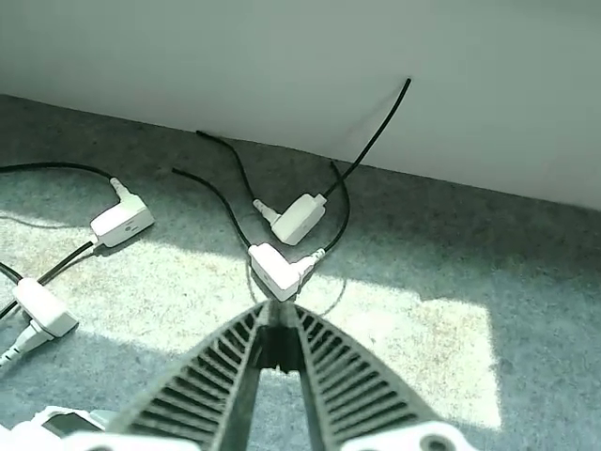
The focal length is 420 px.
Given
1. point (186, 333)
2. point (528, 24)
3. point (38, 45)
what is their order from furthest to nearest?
point (38, 45) > point (186, 333) > point (528, 24)

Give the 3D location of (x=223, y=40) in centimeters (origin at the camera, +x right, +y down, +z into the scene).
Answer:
(-7.9, -16.6, 38.1)

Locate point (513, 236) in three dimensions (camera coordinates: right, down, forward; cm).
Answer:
(21.5, 1.1, 45.2)

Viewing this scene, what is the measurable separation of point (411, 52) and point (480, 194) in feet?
0.633

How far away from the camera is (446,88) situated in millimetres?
383

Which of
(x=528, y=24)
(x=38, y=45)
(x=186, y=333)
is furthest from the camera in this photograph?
(x=38, y=45)

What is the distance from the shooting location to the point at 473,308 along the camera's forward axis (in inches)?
15.98

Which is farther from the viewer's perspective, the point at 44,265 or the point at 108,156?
the point at 108,156

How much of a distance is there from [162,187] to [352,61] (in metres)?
0.229

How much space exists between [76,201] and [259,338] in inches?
15.17

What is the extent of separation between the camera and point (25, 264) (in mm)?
387

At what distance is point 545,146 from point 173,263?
0.378 metres

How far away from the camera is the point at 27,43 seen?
42.0 cm

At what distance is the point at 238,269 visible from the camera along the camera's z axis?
0.405m

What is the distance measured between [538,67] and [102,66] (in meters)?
0.406

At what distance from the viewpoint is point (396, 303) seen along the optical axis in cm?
40.2

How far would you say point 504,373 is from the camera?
377 millimetres

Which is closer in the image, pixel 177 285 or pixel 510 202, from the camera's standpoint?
pixel 177 285

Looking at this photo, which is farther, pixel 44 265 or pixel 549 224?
pixel 549 224

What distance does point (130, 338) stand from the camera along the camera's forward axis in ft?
1.191

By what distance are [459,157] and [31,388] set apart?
1.459ft

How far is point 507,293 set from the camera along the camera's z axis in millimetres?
418

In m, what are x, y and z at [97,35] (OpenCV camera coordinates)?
(-0.201, -0.179, 0.399)
